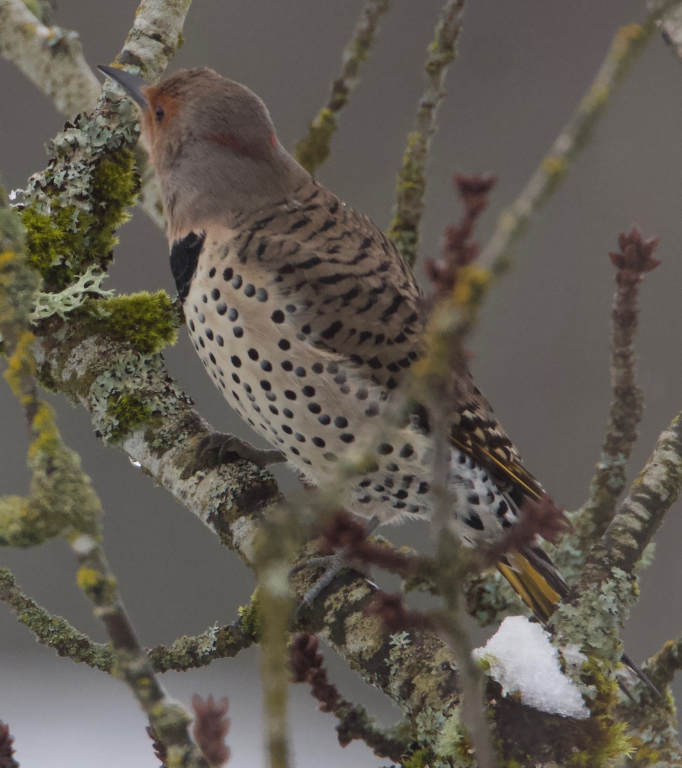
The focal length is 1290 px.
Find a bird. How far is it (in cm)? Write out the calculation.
Location: (315, 324)
Edges: (103, 66), (629, 660)
Apparent size = sqrt((629 - 103)**2 + (660 - 66)**2) = 793 px
Physical size ~ 29.0 cm
Distance from the camera = focal length * physical size / apparent size = 1290 * 29.0 / 793 = 47.2 cm
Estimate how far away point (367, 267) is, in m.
0.47
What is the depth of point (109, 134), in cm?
49.3
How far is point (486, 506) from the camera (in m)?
0.48
